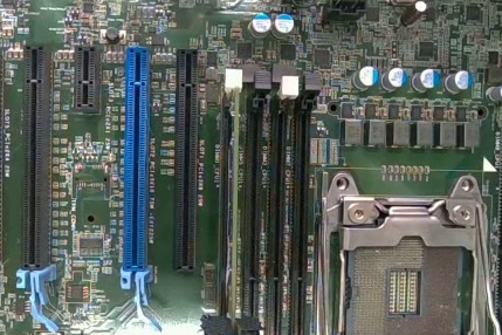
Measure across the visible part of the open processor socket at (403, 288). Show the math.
True size ~ 7.8 cm
Opposite edges: (316, 286), (491, 291)
Size in pixels = sqrt((491 - 316)**2 + (291 - 286)**2) = 175 px
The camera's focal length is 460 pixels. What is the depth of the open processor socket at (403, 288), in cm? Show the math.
Distance from the camera = focal length * true size / size in pixels = 460 * 7.8 / 175 = 20.5 cm
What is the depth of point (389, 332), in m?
0.20
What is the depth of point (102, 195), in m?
0.20
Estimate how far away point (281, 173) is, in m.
0.20
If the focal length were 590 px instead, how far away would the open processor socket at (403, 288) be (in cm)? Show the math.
Distance from the camera = focal length * true size / size in pixels = 590 * 7.8 / 175 = 26.3 cm
